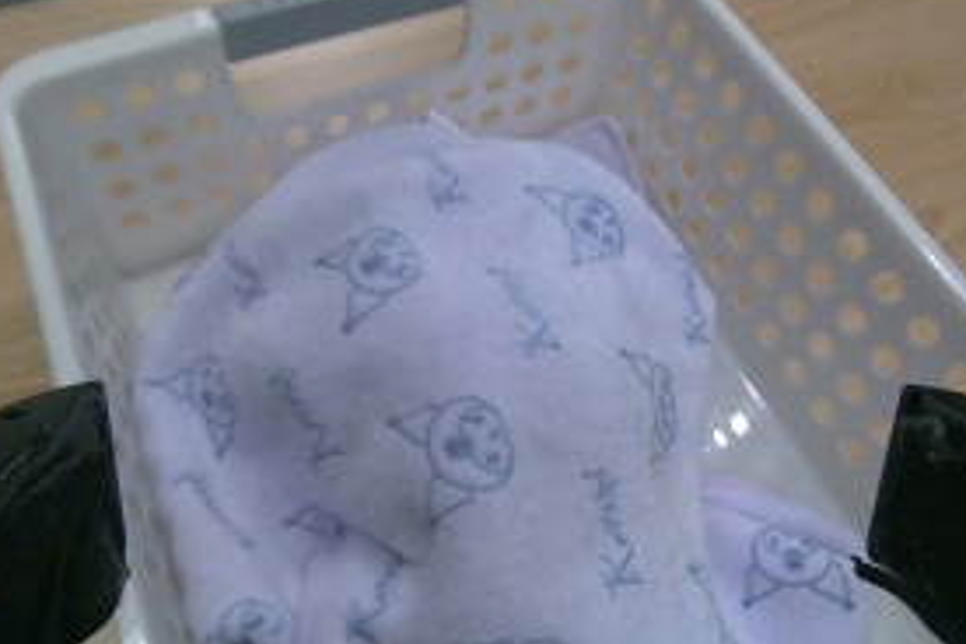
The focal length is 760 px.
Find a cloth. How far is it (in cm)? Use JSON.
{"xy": [425, 393], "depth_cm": 16.7}
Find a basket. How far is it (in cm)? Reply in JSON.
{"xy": [141, 148], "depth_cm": 23.3}
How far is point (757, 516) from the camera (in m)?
0.23
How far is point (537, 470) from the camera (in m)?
0.16
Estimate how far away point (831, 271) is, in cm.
21.8
